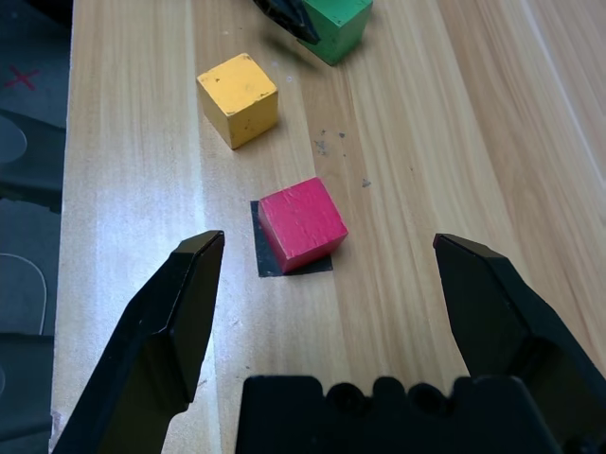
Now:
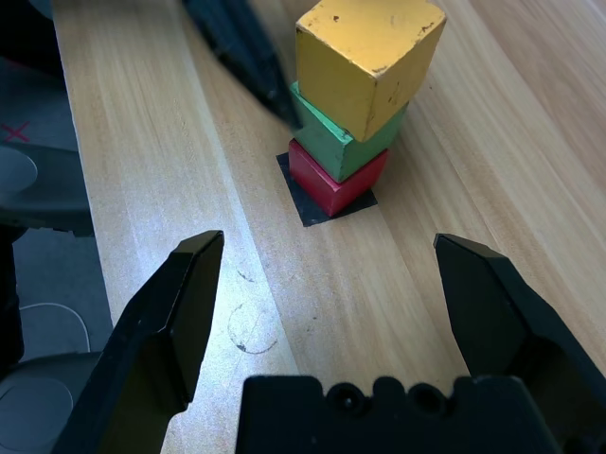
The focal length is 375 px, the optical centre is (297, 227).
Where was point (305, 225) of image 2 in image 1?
[260, 275]
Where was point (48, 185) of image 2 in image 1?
[34, 162]
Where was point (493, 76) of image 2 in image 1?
[470, 171]
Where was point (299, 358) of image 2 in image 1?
[222, 402]
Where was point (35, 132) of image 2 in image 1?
[42, 82]
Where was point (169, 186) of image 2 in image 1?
[143, 208]
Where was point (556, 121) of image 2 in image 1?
[514, 229]
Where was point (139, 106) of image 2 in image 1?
[134, 121]
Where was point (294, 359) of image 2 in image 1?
[217, 402]
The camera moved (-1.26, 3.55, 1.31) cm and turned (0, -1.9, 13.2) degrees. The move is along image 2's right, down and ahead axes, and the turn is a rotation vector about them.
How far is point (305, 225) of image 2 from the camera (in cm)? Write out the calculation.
Same point in image 1: (260, 275)
Lens distortion: small
Corrected for the turn = (260, 275) rotated by (0, 1.9, -13.2) degrees = (284, 281)
Parallax in y = 281 − 225 = 56 px
Pixels from centre = 281 − 227 = 54 px
Depth = (focal length × move down − pixels from centre × move ahead) ÷ parallax = (375 × 3.55 − 54 × 1.31) ÷ 56 = (1331.25 − 70.74) ÷ 56 = 1260.51 ÷ 56 = 22.5 cm
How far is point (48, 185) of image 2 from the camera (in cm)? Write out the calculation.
Same point in image 1: (34, 162)
Lens distortion: small
Corrected for the turn = (34, 162) rotated by (0, 1.9, -13.2) degrees = (44, 222)
Parallax in y = 222 − 185 = 37 px
Pixels from centre = 222 − 227 = -5 px
Depth = (focal length × move down − pixels from centre × move ahead) ÷ parallax = (375 × 3.55 − (-5) × 1.31) ÷ 37 = (1331.25 − (-6.55)) ÷ 37 = 1337.8 ÷ 37 = 36.2 cm
